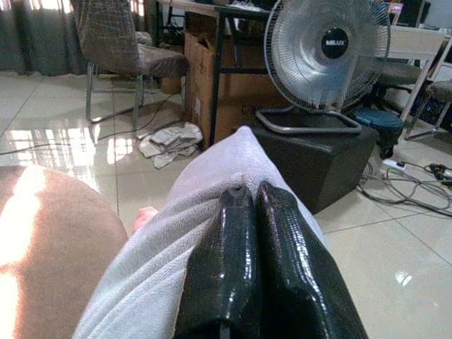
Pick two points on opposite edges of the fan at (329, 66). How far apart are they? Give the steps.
Real size ≈ 40.0 cm
Endpoints: (266, 66), (381, 66)
Size in the image = 381 - 266 = 115 px
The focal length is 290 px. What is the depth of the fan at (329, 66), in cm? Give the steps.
Depth = focal length · real size / size in the image = 290 · 40.0 / 115 = 100.9 cm
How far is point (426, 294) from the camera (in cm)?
89.3
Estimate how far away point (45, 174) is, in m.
0.601
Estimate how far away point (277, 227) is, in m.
0.070
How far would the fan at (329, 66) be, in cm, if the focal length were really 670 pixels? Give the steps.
Depth = focal length · real size / size in the image = 670 · 40.0 / 115 = 233.0 cm
